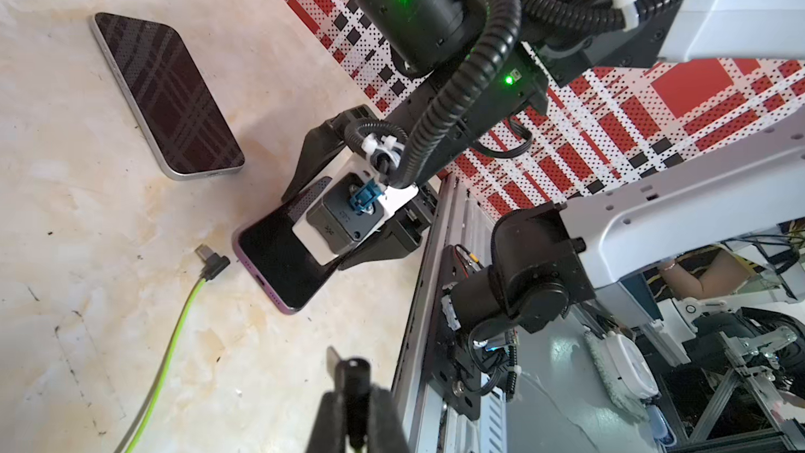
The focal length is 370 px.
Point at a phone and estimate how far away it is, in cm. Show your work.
Location: (171, 102)
Endpoints: (126, 17), (209, 175)
Size in pixels = sqrt((209 - 126)^2 + (175 - 17)^2) = 178 px
Actual size ≈ 14.9 cm
Depth = focal length * actual size / size in pixels = 370 * 14.9 / 178 = 31.0 cm
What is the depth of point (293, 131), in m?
0.405
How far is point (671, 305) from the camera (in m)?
1.010
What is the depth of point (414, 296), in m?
0.399
